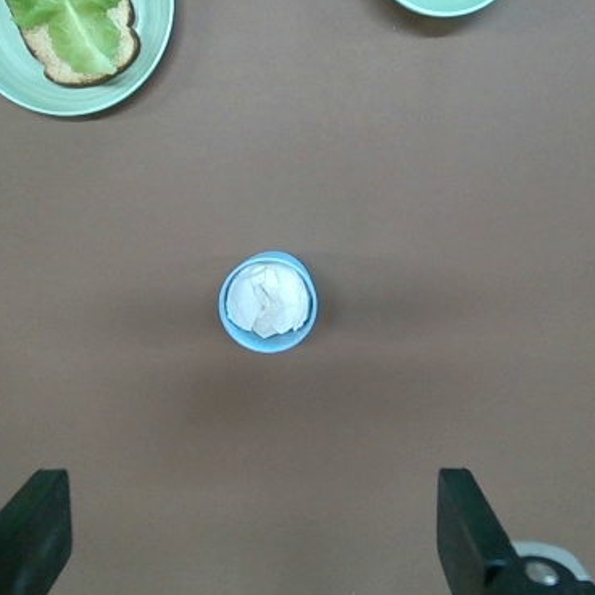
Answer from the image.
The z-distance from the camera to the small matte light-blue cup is 51.6 cm.
